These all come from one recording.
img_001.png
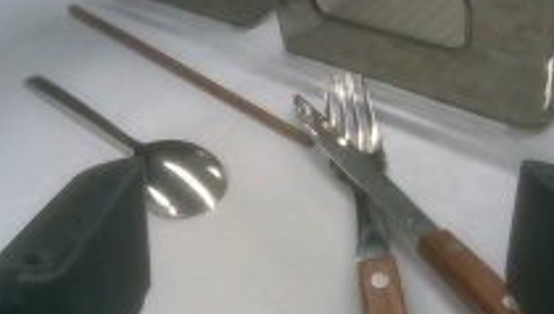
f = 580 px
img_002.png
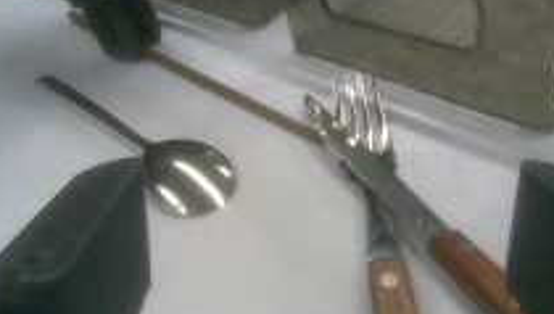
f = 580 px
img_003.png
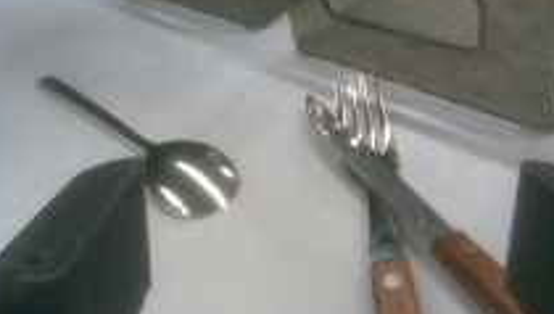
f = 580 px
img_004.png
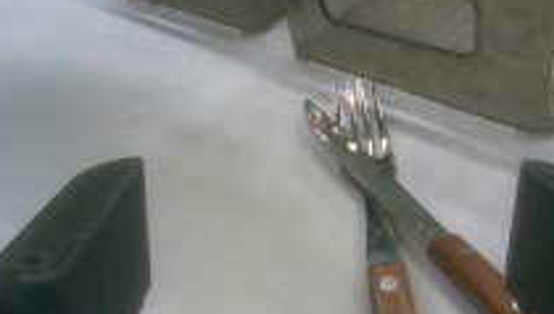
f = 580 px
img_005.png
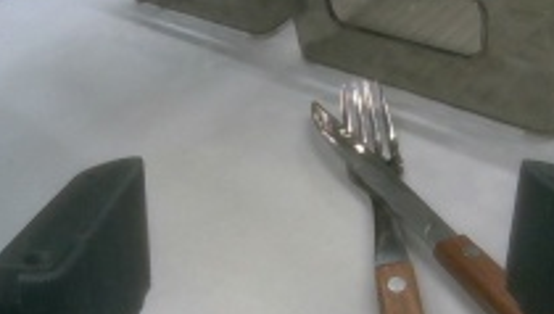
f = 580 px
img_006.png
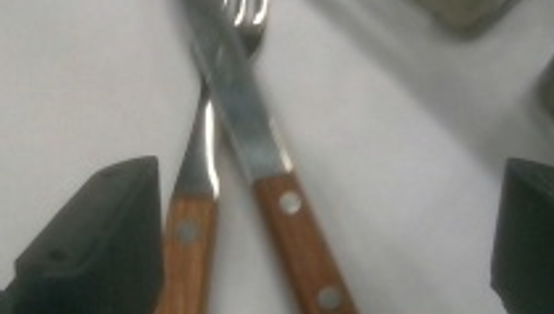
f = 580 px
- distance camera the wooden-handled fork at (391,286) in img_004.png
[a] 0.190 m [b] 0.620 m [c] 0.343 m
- a
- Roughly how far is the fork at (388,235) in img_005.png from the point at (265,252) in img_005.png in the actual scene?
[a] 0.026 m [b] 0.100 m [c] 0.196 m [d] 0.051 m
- d
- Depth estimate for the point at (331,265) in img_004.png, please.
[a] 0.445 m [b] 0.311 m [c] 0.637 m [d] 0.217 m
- d
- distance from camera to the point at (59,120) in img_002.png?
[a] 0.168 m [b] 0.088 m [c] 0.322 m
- c
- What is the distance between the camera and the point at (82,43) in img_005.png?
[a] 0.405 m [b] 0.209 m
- a
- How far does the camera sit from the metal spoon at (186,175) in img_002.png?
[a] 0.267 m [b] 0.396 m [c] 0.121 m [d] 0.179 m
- a
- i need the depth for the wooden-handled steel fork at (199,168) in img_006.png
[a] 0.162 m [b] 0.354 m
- a
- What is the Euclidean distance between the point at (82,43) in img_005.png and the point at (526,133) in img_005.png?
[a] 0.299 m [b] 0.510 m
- a
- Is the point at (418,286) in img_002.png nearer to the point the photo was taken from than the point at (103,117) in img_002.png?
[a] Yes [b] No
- a
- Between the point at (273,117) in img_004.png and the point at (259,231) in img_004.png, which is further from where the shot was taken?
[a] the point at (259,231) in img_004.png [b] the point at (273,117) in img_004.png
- b
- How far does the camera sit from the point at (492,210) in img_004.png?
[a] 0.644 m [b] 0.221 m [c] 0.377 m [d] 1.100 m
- b
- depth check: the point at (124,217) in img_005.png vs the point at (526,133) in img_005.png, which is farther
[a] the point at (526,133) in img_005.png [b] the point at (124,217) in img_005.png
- a
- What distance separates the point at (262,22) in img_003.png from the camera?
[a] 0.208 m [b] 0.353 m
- b
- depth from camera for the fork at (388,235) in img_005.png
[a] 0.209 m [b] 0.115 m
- a
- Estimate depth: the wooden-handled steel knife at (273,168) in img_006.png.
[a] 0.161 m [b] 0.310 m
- a
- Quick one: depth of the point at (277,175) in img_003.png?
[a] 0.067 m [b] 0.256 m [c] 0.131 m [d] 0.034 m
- b
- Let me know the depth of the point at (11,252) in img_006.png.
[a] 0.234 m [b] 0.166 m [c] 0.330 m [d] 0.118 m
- b
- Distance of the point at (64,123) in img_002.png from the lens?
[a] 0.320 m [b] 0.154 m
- a
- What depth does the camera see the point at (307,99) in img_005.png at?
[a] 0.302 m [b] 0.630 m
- a
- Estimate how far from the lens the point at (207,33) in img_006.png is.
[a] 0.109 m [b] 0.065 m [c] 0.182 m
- c
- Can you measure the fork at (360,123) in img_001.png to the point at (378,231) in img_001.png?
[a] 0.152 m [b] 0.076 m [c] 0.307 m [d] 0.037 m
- b
